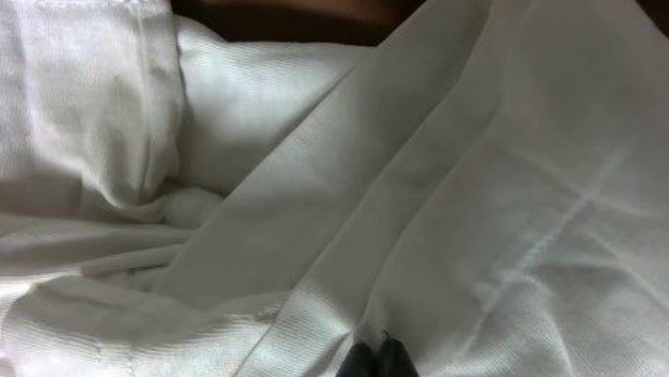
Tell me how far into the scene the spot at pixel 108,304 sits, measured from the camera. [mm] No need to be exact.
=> 99
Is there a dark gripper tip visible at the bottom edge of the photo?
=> Yes, there is.
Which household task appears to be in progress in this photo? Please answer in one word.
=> Folding
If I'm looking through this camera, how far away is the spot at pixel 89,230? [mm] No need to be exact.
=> 111
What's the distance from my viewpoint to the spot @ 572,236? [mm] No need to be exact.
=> 96
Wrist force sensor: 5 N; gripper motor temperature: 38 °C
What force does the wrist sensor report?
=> 5 N
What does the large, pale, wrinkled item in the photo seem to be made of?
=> It seems to be made of woven cloth.
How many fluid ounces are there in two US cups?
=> 16 fluid ounces
